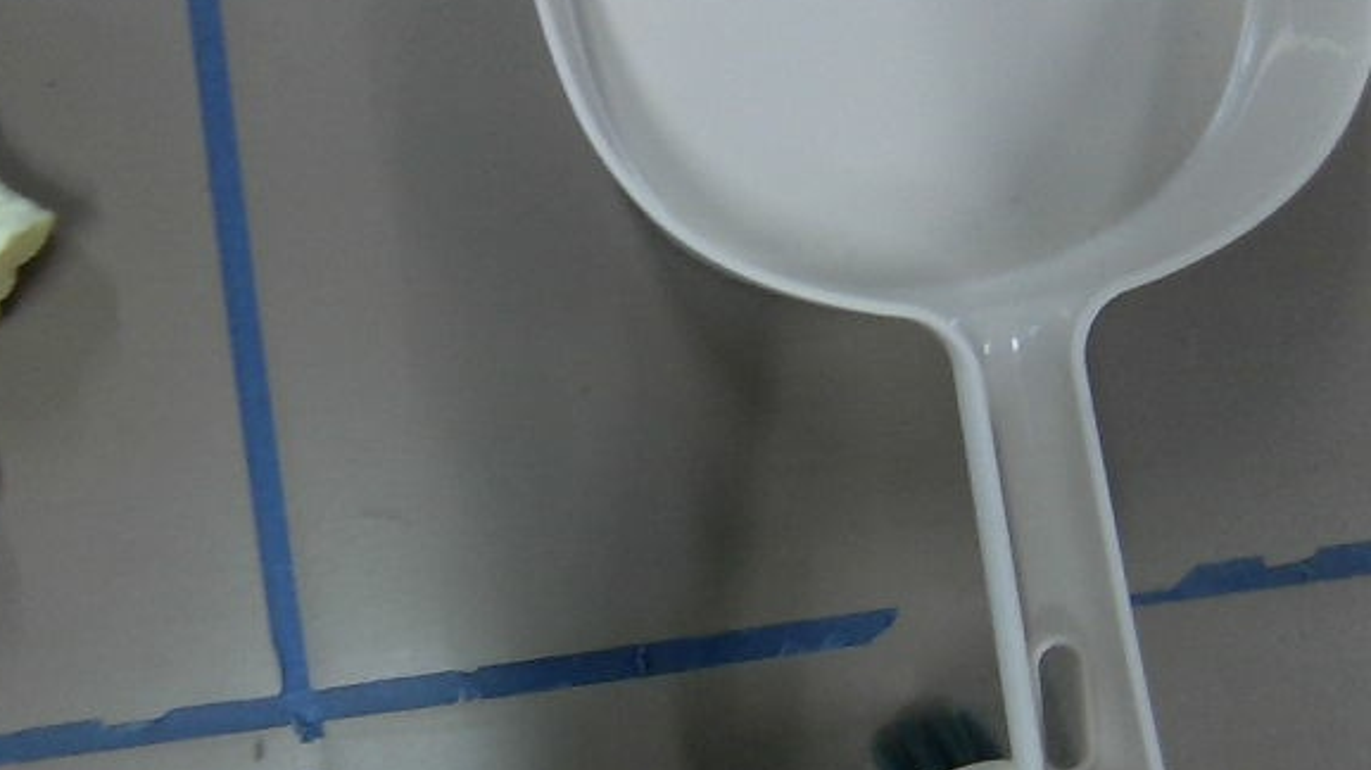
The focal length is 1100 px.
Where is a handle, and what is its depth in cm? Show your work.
Pixel: (1068, 645)
Edges: (990, 595), (1122, 575)
Span in the image = sqrt((1122 - 990)**2 + (595 - 575)**2) = 134 px
True span ~ 3.0 cm
Distance from the camera = focal length * true span / span in the image = 1100 * 3.0 / 134 = 24.6 cm
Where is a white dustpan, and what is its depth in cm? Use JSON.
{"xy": [973, 141], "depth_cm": 32.6}
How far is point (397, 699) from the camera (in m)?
0.340
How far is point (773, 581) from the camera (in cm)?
33.5
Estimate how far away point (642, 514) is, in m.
0.335
